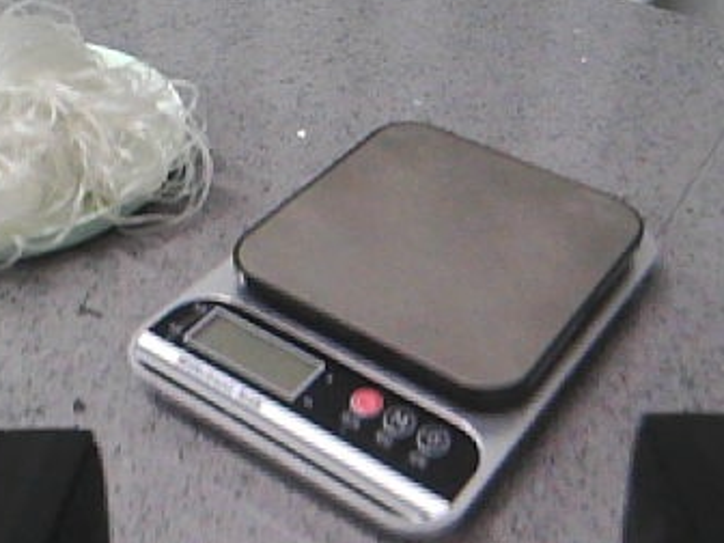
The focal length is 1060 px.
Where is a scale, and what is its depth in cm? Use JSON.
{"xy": [388, 330], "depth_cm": 41.0}
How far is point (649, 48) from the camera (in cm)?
67.3
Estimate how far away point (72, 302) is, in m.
0.467
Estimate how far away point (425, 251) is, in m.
0.450
